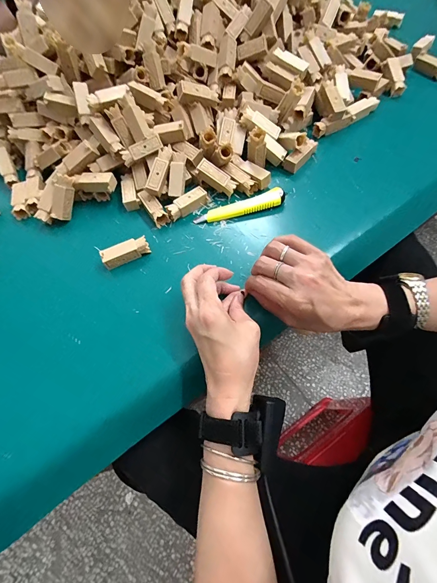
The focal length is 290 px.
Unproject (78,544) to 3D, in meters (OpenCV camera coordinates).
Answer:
(-0.398, 0.718, 0.834)

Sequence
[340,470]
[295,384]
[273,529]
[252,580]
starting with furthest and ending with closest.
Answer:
1. [295,384]
2. [340,470]
3. [273,529]
4. [252,580]

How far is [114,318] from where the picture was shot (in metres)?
0.353

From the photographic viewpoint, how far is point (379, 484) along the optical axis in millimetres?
226

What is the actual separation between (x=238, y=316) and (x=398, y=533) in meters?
0.201

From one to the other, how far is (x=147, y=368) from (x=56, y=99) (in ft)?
1.347

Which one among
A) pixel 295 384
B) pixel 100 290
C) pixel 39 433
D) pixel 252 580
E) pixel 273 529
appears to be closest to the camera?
pixel 252 580

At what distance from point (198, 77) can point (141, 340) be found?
1.346 feet

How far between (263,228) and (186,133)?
19.0 centimetres

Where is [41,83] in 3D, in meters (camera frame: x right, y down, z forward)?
(-0.259, -0.304, 0.429)

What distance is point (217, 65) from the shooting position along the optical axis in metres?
0.460

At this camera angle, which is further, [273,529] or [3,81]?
[3,81]

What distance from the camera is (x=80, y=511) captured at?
0.870m

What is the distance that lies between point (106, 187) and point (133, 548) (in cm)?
95.8

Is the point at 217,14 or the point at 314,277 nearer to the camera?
the point at 314,277

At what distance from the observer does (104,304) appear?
14.32 inches

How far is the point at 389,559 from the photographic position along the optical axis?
0.568ft

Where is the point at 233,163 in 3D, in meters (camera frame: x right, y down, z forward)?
(0.022, -0.191, 0.437)

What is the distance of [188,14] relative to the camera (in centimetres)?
45.4

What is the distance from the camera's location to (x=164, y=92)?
447mm

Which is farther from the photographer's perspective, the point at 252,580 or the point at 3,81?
the point at 3,81

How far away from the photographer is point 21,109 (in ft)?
1.497

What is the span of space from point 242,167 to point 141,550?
39.93 inches
